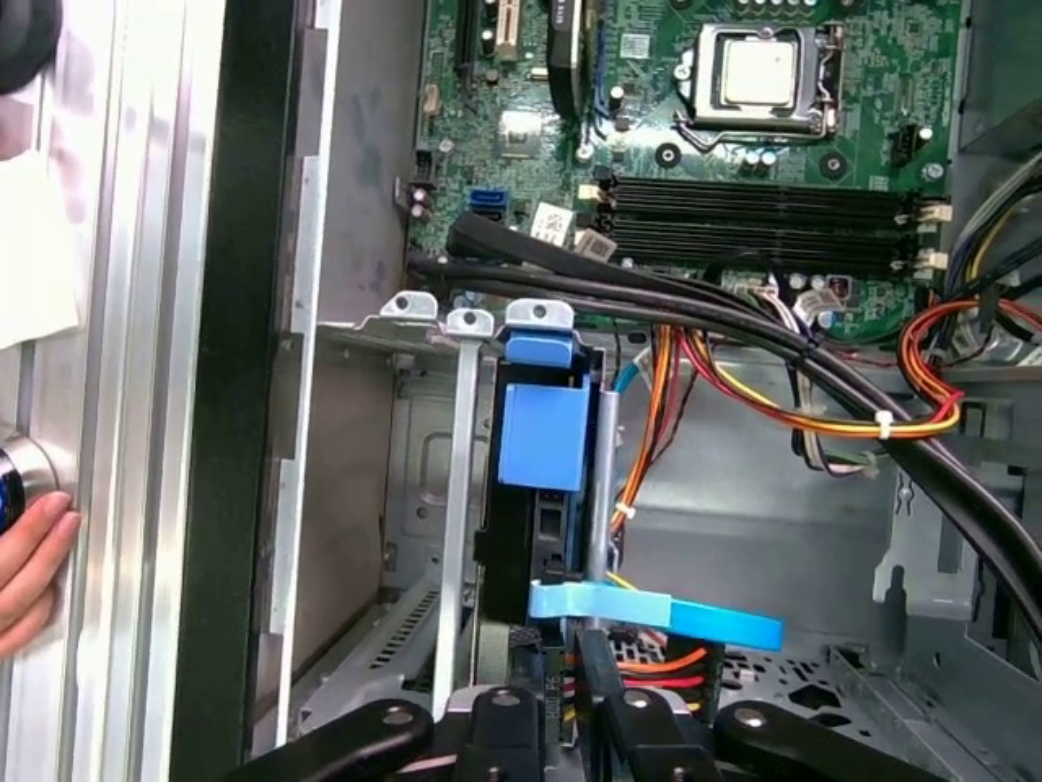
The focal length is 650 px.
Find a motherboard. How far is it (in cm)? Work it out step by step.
Pixel: (751, 142)
Opposite edges: (417, 145), (947, 174)
Span in the image = √((947 − 417)² + (174 − 145)²) = 531 px
Actual span ≈ 24.6 cm
Depth = focal length × actual span ÷ span in the image = 650 × 24.6 ÷ 531 = 30.1 cm
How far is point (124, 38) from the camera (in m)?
0.345
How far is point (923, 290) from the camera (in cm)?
28.9
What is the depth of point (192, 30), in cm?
34.2
